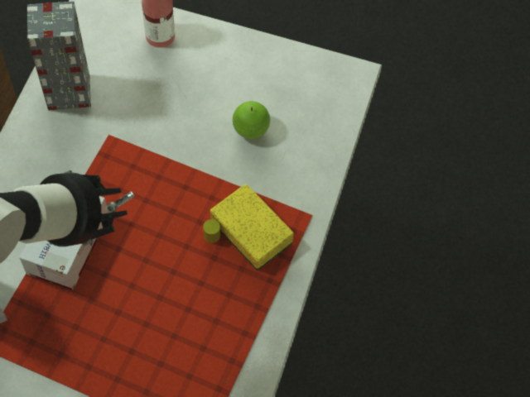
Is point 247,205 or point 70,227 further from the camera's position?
point 247,205

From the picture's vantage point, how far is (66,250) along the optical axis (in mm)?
1477

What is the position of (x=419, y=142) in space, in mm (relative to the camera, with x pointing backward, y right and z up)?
(-2641, 392, 142)

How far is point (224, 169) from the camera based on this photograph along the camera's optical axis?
5.304 feet

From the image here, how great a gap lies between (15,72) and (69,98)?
1.139m

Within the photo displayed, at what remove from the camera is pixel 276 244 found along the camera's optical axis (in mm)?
1518

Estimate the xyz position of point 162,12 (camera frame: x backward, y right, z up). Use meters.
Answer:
(-1.643, -0.162, 0.294)

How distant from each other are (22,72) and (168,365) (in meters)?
1.453

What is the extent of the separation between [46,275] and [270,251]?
32.4 centimetres

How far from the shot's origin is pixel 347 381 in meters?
2.340

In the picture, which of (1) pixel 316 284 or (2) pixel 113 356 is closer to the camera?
(2) pixel 113 356

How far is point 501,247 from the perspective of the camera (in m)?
2.508

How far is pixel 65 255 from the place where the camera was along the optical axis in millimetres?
1473

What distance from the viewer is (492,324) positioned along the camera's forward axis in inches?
95.06

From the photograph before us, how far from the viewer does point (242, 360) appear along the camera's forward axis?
4.821 ft

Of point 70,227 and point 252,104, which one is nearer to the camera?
point 70,227

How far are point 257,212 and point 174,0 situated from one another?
1426 millimetres

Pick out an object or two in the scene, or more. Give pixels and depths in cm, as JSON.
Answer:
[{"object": "cylinder", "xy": [211, 231], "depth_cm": 152.9}, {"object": "sponge", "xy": [252, 227], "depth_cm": 153.0}]
